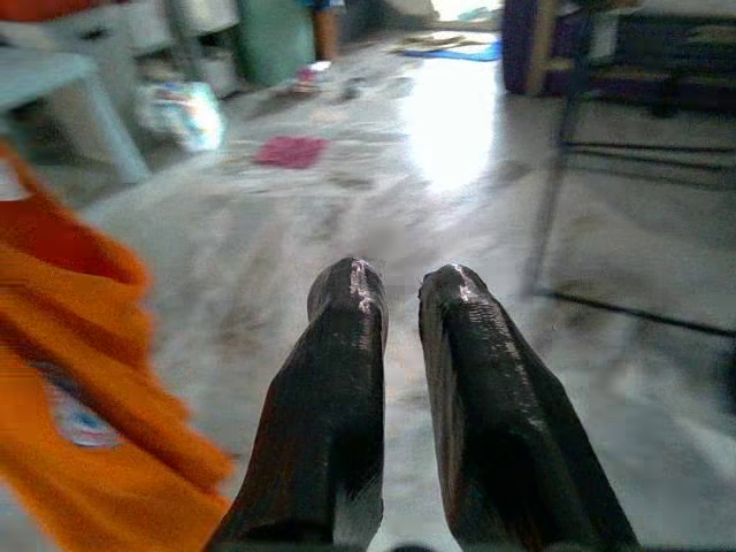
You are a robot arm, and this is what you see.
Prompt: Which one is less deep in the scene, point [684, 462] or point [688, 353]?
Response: Closer: point [684, 462]

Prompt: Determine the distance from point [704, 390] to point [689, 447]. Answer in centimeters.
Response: Approximately 13.6 cm.

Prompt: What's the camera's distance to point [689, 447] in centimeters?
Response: The depth is 89.4 cm.

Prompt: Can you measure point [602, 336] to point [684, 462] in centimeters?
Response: Around 28.7 cm.

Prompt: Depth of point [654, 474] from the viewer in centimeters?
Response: Maybe 87.3 cm.

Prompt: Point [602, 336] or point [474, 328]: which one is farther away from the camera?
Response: Point [602, 336] is the farther one.

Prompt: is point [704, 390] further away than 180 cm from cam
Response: Nope

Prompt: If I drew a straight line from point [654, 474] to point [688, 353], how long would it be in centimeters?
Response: My estimate is 29.4 cm.

